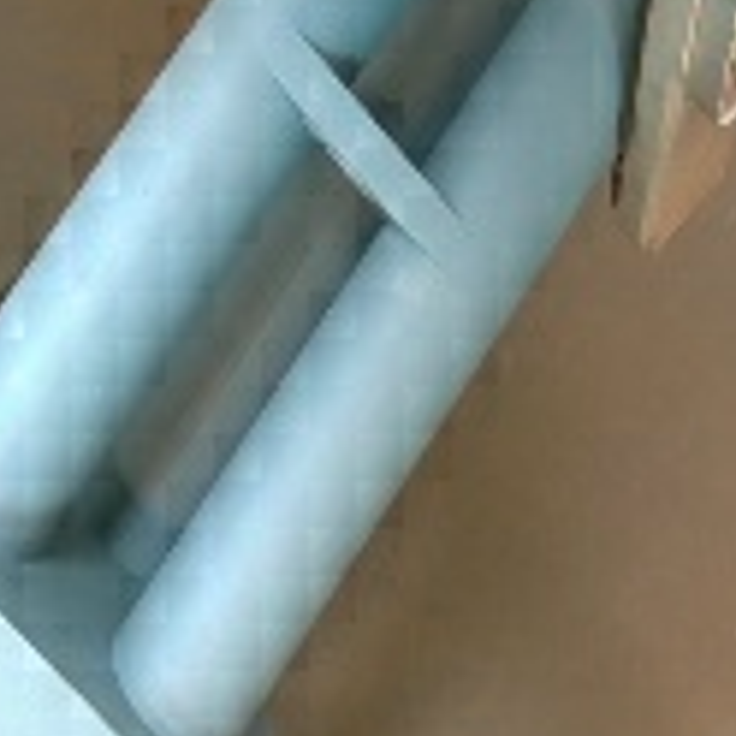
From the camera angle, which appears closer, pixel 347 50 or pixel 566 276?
pixel 347 50

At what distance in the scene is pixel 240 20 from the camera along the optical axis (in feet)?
0.385

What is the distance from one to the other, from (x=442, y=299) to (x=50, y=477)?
5.2 centimetres

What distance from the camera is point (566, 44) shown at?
12.1 cm

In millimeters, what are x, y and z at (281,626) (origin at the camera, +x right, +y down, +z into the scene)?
(-11, 24, 123)

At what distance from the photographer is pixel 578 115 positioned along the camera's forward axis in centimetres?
12.2

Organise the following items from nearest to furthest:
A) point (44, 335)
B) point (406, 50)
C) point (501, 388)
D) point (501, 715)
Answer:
point (44, 335)
point (406, 50)
point (501, 715)
point (501, 388)

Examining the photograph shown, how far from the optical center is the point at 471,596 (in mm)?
231

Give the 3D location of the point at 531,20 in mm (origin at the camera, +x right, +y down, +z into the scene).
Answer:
(22, -36, 124)

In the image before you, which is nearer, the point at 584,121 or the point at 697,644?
the point at 584,121

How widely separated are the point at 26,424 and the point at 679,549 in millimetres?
167

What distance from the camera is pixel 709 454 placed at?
24.1 cm

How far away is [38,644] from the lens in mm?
118

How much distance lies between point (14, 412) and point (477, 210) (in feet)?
0.197

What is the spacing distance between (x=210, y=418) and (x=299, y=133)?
38mm

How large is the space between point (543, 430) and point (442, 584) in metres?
0.041

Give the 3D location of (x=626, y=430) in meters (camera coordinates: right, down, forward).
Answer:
(0.069, 0.012, 0.244)

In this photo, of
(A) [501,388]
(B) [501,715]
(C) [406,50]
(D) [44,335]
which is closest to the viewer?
(D) [44,335]

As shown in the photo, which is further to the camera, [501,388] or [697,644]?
[501,388]

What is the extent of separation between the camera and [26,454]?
120mm

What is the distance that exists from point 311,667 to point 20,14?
0.147 metres

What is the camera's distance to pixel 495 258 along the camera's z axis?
0.122 metres

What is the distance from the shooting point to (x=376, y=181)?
0.118 m
